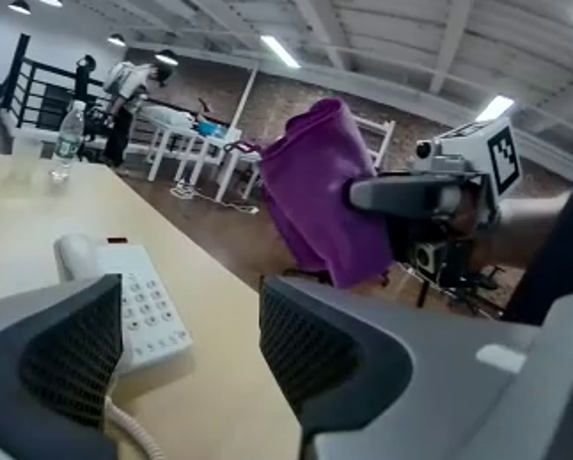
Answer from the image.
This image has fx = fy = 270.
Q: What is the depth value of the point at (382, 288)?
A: 365.6 centimeters
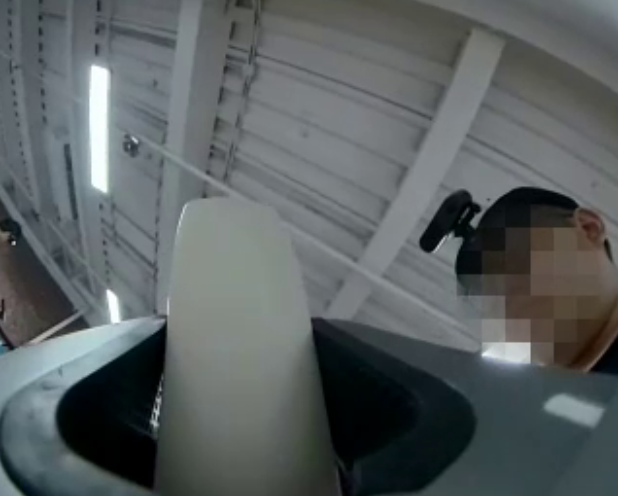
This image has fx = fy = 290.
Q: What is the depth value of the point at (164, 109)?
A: 222.5 centimeters
